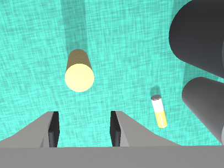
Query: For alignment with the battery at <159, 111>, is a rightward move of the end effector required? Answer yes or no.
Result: yes
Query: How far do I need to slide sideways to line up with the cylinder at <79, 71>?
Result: left: 5 millimetres
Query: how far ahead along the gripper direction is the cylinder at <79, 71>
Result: 90 millimetres
